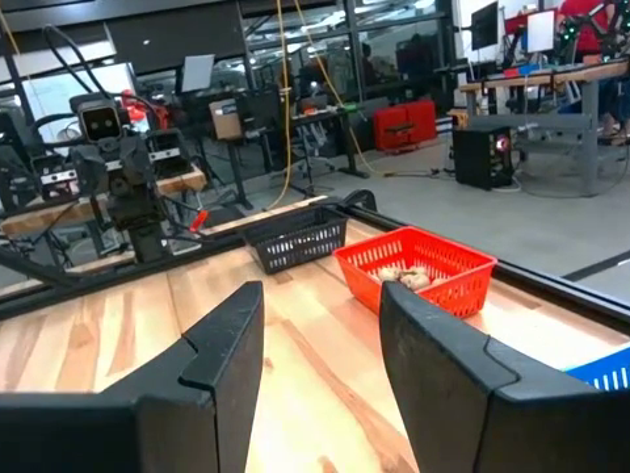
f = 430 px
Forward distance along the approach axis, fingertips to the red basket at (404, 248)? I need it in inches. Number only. 15.8
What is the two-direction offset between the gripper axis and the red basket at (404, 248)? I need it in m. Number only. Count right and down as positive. [0.131, 0.149]
